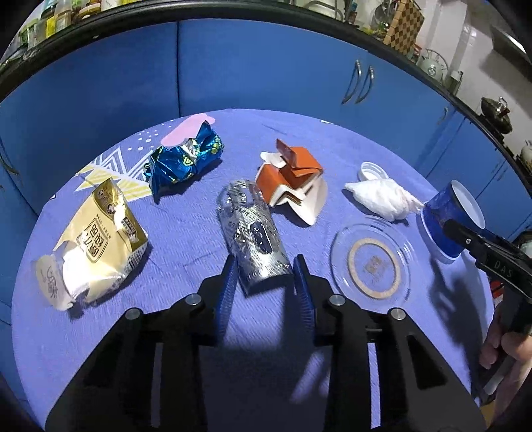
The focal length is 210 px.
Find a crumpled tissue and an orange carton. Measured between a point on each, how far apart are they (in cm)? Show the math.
Crumpled tissue: at (381, 197), depth ≈ 17.2 cm
Orange carton: at (291, 178), depth ≈ 16.2 cm
Gap in the image plane ≈ 9.1 cm
Depth gap = 17.2 - 16.2 = 1.0 cm
Distance = √(gap in the image plane² + depth gap²) = √(9.1² + 1.0²) = 9.2 cm
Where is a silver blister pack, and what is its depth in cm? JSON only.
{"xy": [254, 240], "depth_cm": 12.2}
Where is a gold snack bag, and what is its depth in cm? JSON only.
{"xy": [96, 240], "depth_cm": 9.7}
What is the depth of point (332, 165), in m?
0.222
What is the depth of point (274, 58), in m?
0.257
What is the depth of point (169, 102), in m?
0.249
